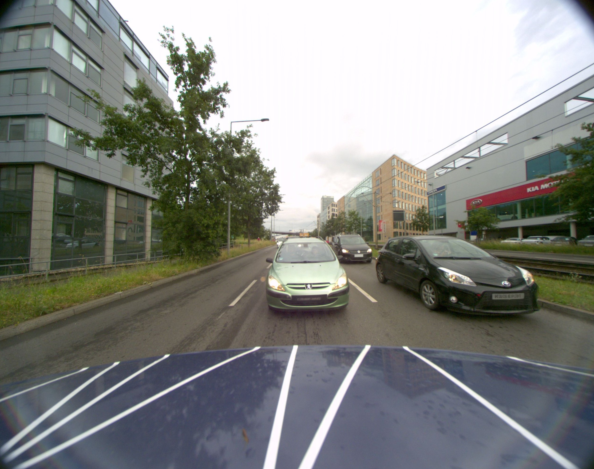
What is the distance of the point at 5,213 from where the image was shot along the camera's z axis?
49.6 ft

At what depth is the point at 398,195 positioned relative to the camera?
230 feet

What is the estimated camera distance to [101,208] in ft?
64.2

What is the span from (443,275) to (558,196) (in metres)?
23.2

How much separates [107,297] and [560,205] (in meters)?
31.2

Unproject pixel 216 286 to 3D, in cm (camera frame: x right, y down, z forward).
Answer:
(-282, 184, 748)

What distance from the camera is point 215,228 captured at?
41.9ft

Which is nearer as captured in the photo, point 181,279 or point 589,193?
point 181,279

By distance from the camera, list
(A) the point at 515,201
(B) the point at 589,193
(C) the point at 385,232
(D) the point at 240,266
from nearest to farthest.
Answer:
(D) the point at 240,266 < (B) the point at 589,193 < (A) the point at 515,201 < (C) the point at 385,232

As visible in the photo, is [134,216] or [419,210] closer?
[134,216]

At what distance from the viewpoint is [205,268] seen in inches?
440

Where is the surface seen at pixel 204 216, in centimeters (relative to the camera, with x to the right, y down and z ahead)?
(-478, -94, 1105)

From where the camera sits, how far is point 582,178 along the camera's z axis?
1683 cm

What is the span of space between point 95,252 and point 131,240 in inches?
157

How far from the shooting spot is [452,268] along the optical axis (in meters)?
4.25

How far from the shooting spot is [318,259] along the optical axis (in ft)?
20.3

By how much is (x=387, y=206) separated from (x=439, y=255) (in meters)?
75.1

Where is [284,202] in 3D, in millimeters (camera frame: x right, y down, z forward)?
(-1566, -4014, 27494)

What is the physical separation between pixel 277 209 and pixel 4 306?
81.7 feet

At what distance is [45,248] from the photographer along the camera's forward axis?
15.2 meters

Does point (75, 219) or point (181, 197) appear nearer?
point (181, 197)

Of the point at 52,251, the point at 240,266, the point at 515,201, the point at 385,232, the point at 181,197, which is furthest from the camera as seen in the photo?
the point at 385,232

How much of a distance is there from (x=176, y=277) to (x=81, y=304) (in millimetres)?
3451
